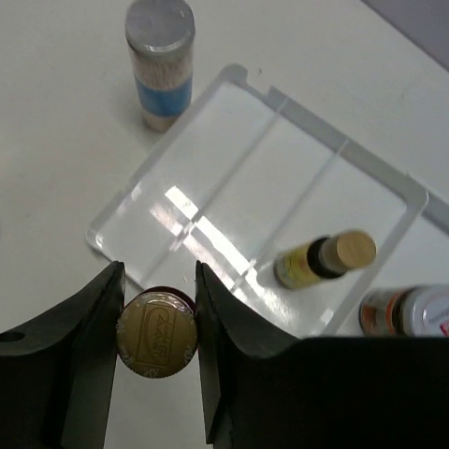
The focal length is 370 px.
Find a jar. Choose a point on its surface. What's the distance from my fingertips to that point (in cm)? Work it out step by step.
Where the fingertips would meet: pixel (160, 271), depth ≈ 14.9 cm
Jar: pixel (160, 25), depth ≈ 29.8 cm
Ahead = object depth − fingertip depth = 29.8 − 14.9 = 14.9 cm
Right of the fingertips ≈ -0.7 cm
Down from the fingertips ≈ -18.4 cm
Straight-line distance = √(ahead² + right² + down²) = √(14.9² + (-0.7)² + (-18.4)²) = 23.7 cm
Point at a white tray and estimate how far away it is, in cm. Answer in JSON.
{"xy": [252, 178], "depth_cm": 42.2}
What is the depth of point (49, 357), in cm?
6.1
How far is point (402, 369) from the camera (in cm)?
3.2
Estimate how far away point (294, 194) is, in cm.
41.7
